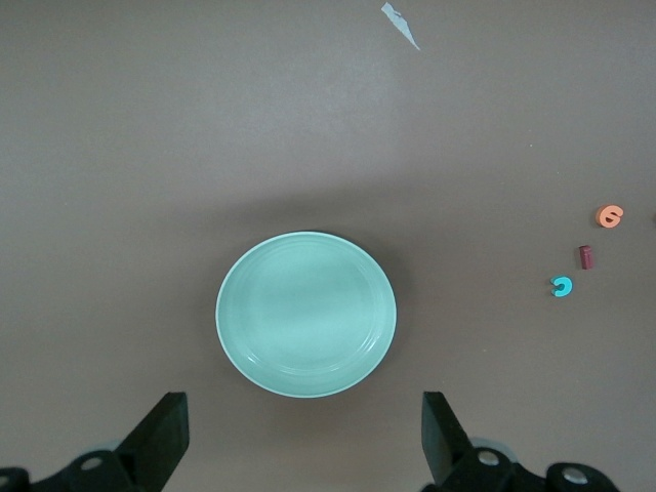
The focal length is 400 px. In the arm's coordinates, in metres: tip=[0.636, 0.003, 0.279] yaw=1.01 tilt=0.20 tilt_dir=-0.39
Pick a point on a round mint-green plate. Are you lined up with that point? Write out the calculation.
Round mint-green plate: pixel (305, 306)
Going straight down, the gripper lands at: (312, 239)
Gap right in the image ≈ -0.009 m
Gap up in the image ≈ -0.083 m
Image right, in the arm's axes = (cos(yaw), sin(yaw)) = (cos(1.01), sin(1.01)) = (0.532, 0.847)
Image up, in the arm's axes = (-sin(yaw), cos(yaw)) = (-0.847, 0.532)
Move = gap right * image right + gap up * image up = -0.009 * (0.532, 0.847) + (-0.083) * (-0.847, 0.532) = (0.066, -0.052) m
Target = tip + move = (0.636, 0.003) + (0.066, -0.052) = (0.702, -0.049) m
Length of the move = sqrt(0.066^2 + (-0.052)^2) = 0.084 m
Lined up (within 0.02 m)? 0.084 >= 0.02, so no
